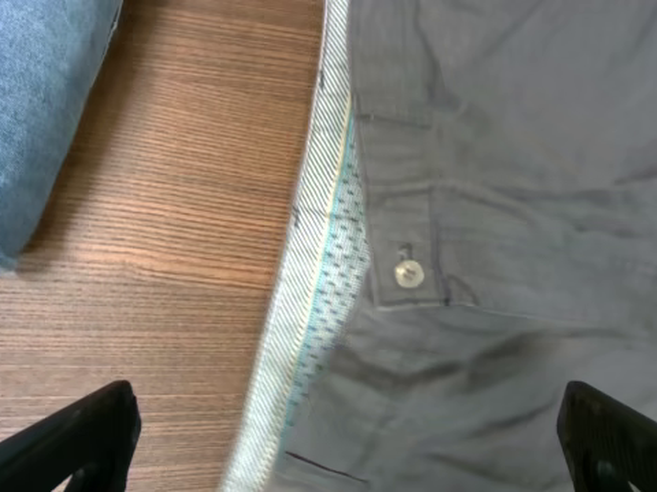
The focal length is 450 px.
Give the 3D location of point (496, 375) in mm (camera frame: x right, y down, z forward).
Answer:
(98, 76, 254)

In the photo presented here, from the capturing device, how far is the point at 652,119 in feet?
0.894

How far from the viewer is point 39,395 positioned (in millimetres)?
210

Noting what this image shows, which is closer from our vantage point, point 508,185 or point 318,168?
point 318,168

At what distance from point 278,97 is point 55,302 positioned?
0.145m

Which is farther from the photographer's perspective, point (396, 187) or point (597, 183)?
point (597, 183)

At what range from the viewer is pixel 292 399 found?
234 millimetres

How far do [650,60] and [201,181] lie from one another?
288 mm

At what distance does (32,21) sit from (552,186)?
0.870 ft

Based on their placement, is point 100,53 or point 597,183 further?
point 597,183

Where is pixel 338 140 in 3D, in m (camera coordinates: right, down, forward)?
(0.006, -0.057, 0.238)

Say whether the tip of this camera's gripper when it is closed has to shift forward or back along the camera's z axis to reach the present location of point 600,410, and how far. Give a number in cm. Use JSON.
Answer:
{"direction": "back", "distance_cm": 1.7}

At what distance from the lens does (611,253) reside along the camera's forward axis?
267 mm

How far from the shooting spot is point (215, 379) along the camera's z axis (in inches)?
8.89

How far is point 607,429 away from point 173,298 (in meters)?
0.193

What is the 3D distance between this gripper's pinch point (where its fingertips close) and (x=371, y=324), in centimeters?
14.7

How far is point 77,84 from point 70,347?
0.389ft

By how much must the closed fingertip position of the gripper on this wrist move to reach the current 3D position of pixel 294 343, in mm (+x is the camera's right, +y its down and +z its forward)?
(-22, 17, 139)

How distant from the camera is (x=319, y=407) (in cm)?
23.7

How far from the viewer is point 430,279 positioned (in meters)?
0.245

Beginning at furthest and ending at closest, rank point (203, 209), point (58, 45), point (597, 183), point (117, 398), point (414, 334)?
point (597, 183), point (414, 334), point (203, 209), point (58, 45), point (117, 398)

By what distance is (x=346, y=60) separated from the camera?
239 mm

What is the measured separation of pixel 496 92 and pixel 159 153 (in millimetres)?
190

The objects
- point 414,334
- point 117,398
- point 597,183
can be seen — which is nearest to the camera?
point 117,398

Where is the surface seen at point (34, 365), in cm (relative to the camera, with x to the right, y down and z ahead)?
(-13.5, 5.5, 21.0)

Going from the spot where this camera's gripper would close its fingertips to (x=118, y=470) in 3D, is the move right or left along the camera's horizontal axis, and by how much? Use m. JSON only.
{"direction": "left", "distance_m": 0.046}

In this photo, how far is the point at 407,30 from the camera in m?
0.245
